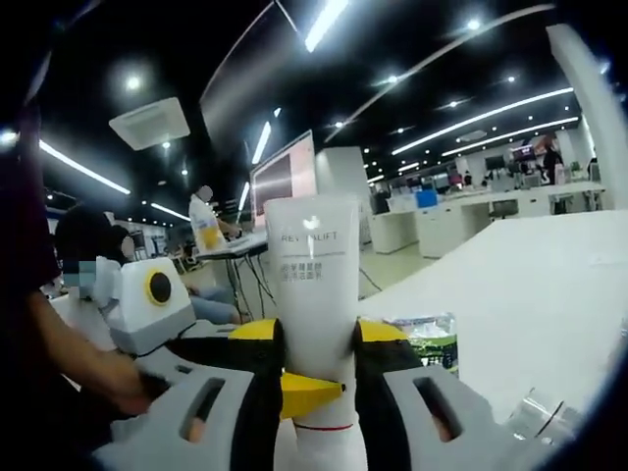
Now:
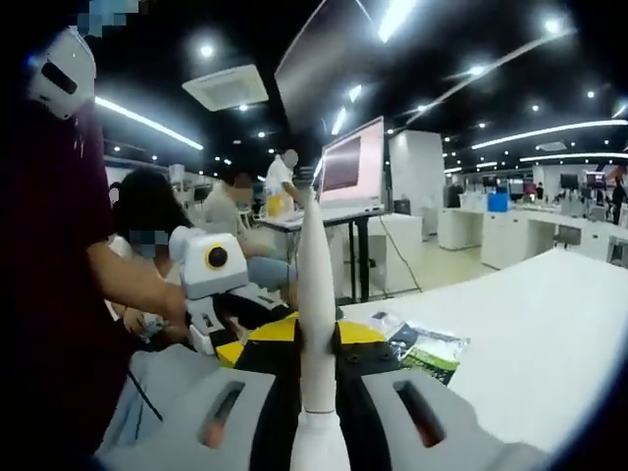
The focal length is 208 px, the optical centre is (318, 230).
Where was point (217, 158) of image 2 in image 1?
[144, 202]
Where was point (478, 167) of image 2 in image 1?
[400, 171]
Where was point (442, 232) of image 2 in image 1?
[376, 238]
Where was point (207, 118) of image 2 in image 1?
[132, 158]
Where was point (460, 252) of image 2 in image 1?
[398, 253]
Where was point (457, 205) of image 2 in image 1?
[386, 210]
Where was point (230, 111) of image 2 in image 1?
[153, 149]
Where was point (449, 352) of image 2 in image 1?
[441, 330]
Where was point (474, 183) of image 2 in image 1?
[399, 187]
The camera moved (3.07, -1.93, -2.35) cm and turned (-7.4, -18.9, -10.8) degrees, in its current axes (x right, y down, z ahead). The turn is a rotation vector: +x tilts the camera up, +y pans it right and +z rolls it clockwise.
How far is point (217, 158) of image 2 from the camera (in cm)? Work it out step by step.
Match in image 1: (144, 202)
Lens distortion: too large to triangulate
Depth by eye ≈ 481.5 cm
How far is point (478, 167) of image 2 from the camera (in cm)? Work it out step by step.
Match in image 1: (400, 171)
Lens distortion: too large to triangulate
Depth by eye ≈ 402.9 cm
